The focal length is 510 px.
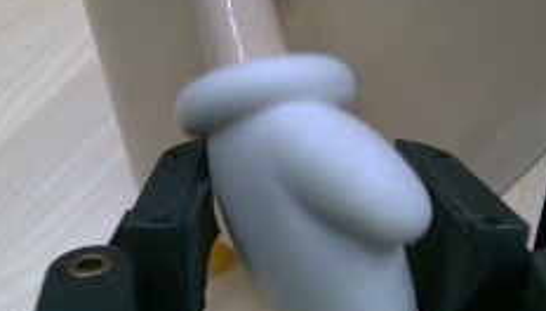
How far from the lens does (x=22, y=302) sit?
27.0 cm

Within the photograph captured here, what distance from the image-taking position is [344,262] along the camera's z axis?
79 millimetres

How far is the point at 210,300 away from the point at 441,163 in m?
0.213

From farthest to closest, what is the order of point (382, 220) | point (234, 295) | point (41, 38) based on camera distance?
point (41, 38) → point (234, 295) → point (382, 220)

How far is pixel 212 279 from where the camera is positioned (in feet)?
0.953

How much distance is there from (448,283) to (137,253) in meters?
0.049

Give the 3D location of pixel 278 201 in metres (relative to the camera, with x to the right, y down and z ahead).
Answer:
(0.001, 0.007, 0.082)

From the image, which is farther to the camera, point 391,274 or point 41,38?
point 41,38

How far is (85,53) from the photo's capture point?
39.2cm

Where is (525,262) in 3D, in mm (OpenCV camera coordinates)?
(37, 16, 76)

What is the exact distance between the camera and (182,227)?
2.96 inches

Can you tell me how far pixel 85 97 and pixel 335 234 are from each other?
323 mm

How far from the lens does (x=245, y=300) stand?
28.5 centimetres

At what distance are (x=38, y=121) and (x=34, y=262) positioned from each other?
0.108 m

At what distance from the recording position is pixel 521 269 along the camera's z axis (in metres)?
0.076

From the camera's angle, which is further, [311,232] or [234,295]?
[234,295]

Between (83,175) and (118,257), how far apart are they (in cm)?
27.2

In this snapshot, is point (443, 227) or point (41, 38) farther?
point (41, 38)

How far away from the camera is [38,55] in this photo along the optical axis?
0.386 metres

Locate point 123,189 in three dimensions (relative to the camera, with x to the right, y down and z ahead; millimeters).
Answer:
(-94, 22, 320)

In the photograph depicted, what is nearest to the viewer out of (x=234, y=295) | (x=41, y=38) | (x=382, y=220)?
(x=382, y=220)

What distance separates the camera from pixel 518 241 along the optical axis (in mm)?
75
